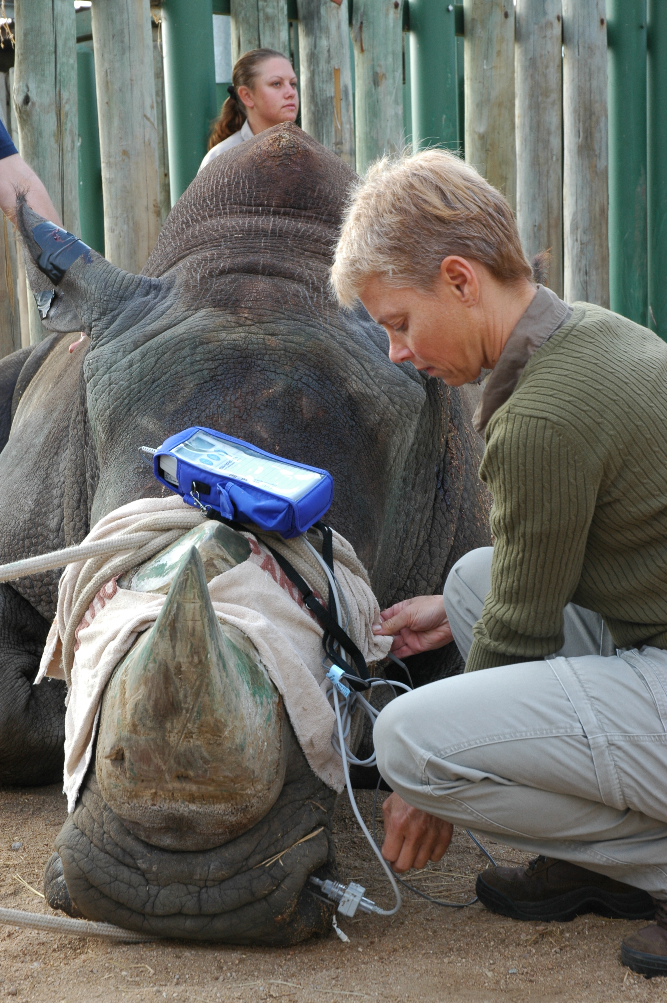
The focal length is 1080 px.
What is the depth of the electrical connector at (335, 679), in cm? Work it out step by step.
Endpoints: (330, 667), (350, 692)
Real span ≈ 7.2 cm
Apparent span = √((350 - 330)² + (692 - 667)²) = 32 px
Distance from the camera = focal length · real span / apparent span = 1080 · 7.2 / 32 = 243.0 cm
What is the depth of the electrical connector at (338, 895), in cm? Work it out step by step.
Endpoints: (308, 879), (377, 907)
Real span ≈ 15.6 cm
Apparent span = √((377 - 308)² + (907 - 879)²) = 74 px
Distance from the camera = focal length · real span / apparent span = 1080 · 15.6 / 74 = 227.7 cm
